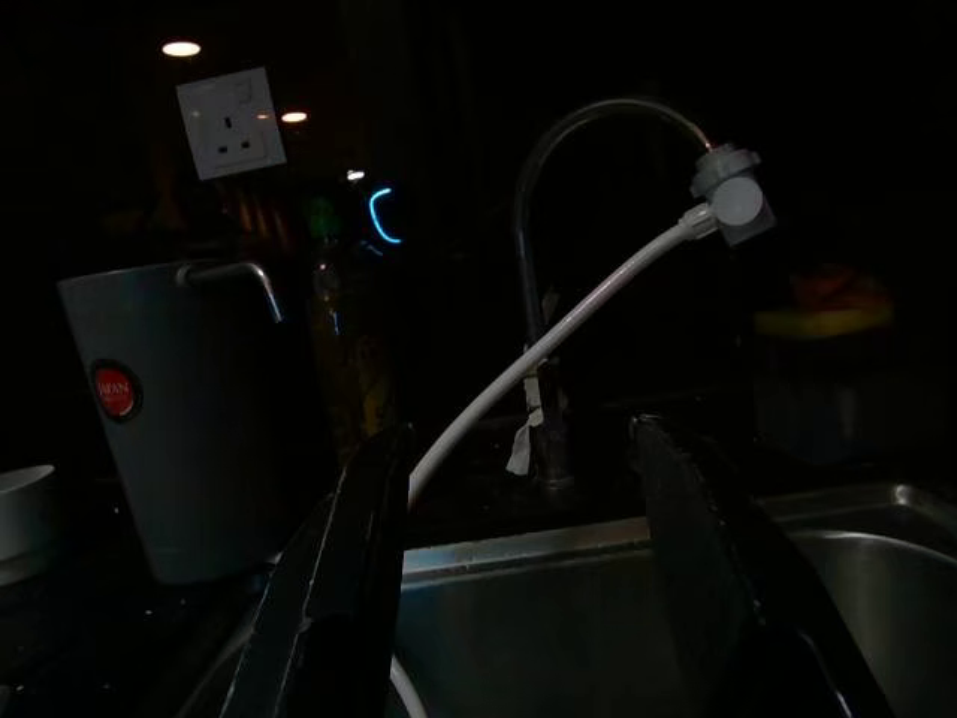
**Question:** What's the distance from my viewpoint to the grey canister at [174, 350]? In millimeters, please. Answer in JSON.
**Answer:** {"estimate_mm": 429}

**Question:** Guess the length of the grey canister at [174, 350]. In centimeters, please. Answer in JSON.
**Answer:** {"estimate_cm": 24}

